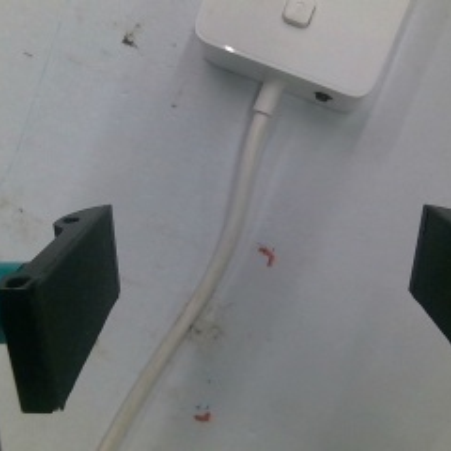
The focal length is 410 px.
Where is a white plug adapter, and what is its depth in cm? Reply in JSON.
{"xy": [316, 44], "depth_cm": 17.8}
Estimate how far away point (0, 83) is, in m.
0.23
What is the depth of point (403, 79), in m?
0.20
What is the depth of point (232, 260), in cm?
21.7
